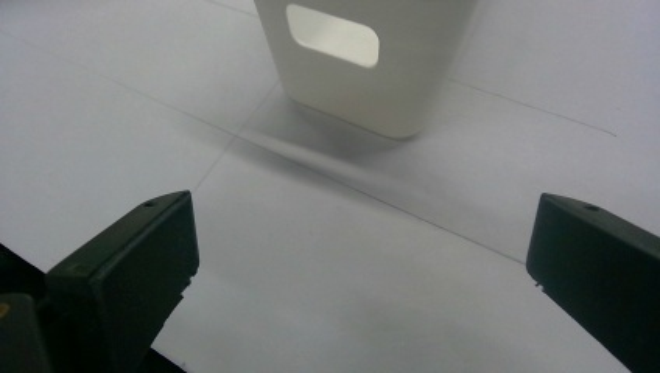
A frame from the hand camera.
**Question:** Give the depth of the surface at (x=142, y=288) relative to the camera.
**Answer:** 6.6 centimeters

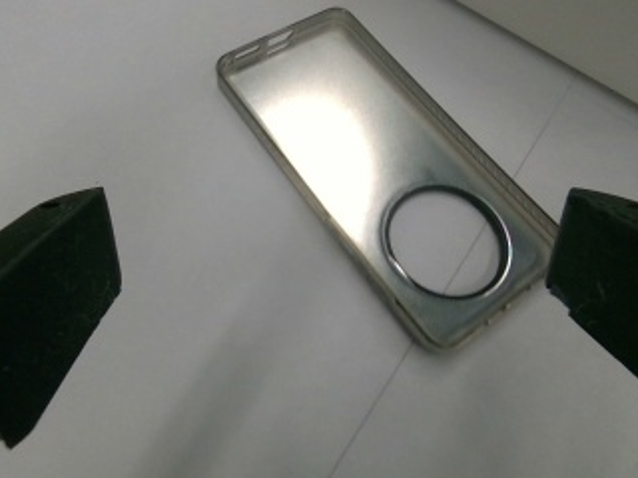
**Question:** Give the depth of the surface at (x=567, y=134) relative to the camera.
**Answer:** 22.1 centimeters

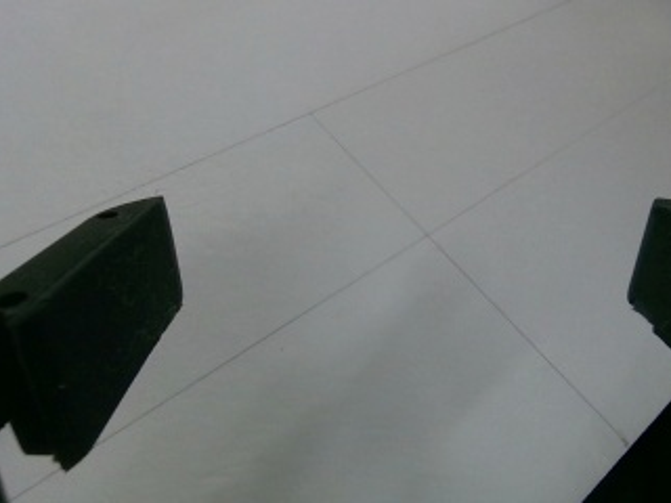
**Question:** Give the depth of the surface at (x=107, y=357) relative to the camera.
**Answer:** 7.2 centimeters

